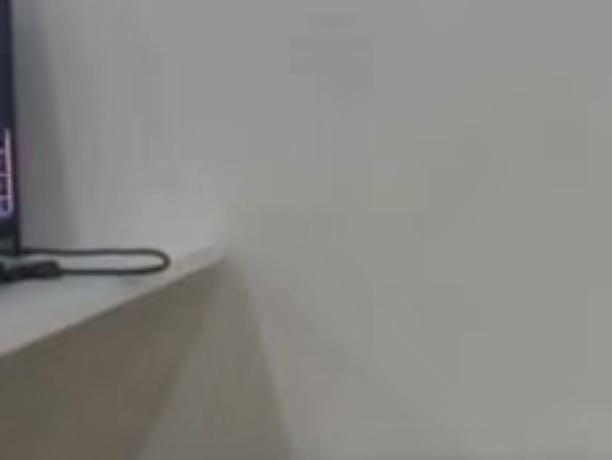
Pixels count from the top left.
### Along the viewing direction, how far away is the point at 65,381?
About 845 mm

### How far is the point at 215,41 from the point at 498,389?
About 374 mm

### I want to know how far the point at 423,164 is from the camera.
About 717 mm

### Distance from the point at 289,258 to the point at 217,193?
About 84 mm

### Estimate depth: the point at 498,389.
About 718 mm

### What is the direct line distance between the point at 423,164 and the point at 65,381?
About 399 mm

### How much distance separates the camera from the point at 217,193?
About 774 mm

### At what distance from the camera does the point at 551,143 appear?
About 684 mm

